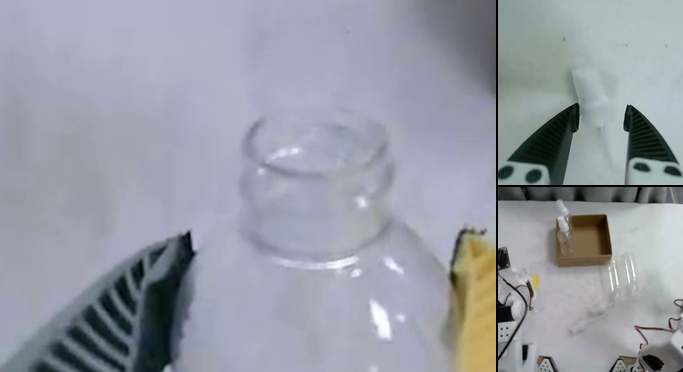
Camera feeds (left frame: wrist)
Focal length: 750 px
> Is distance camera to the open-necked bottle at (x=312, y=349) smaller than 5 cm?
no
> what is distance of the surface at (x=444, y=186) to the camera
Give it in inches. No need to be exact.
9 in
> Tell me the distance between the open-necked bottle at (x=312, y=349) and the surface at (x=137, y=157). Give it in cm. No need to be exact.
13 cm
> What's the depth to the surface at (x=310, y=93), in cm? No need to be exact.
24 cm
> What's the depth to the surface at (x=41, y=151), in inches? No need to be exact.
9 in
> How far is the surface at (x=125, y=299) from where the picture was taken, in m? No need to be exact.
0.11 m
